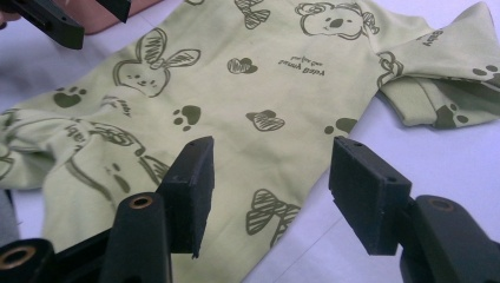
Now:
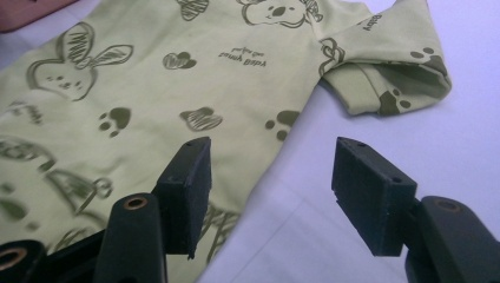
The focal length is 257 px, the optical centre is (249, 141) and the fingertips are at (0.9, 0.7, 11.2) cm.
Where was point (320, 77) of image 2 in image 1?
[378, 89]
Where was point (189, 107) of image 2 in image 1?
[253, 109]
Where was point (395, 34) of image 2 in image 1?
[457, 51]
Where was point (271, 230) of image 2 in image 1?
[328, 224]
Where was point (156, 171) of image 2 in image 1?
[226, 163]
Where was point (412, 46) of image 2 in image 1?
[474, 63]
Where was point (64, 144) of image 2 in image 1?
[148, 134]
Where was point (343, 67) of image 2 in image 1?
[401, 80]
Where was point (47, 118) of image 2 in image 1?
[133, 111]
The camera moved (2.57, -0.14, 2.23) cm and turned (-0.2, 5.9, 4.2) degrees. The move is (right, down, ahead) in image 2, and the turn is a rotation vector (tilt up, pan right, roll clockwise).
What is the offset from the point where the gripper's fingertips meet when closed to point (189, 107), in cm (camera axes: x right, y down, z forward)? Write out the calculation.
Match in image 1: (253, 109)
Lens distortion: small
Corrected for the turn = (253, 109) rotated by (0.2, -5.9, -4.2) degrees = (224, 109)
Disparity in x = 224 - 189 = 35 px
Pixels from centre = 224 - 249 = -25 px
Depth = (focal length * move right - pixels from centre * move ahead) / disparity = (257 * 2.57 - (-25) * 2.23) / 35 = (660.49 - (-55.75)) / 35 = 716.24 / 35 = 20.5 cm
Right of the camera = (x - centre x) * depth / focal length = (189 - 249) * 20.5 / 257 = -4.8 cm
Down from the camera = (y - centre y) * depth / focal length = (107 - 141) * 20.5 / 257 = -2.7 cm
Offset = (right, down, depth) - fingertips = (-4.8, -2.7, 20.5) - (0.9, 0.7, 11.2) = (-5.7, -3.4, 9.3) cm
If I closed now, would that point be between the fingertips? no
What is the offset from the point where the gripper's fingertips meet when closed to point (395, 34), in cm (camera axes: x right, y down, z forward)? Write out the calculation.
Match in image 1: (457, 51)
Lens distortion: small
Corrected for the turn = (457, 51) rotated by (0.2, -5.9, -4.2) degrees = (410, 43)
Disparity in x = 410 - 395 = 15 px
Pixels from centre = 410 - 249 = 161 px
Depth = (focal length * move right - pixels from centre * move ahead) / disparity = (257 * 2.57 - 161 * 2.23) / 15 = (660.49 - 359.03) / 15 = 301.46 / 15 = 20.1 cm
Right of the camera = (x - centre x) * depth / focal length = (395 - 249) * 20.1 / 257 = 11.4 cm
Down from the camera = (y - centre y) * depth / focal length = (34 - 141) * 20.1 / 257 = -8.4 cm
Offset = (right, down, depth) - fingertips = (11.4, -8.4, 20.1) - (0.9, 0.7, 11.2) = (10.5, -9.1, 8.9) cm
If I closed now, would that point be between the fingertips? no
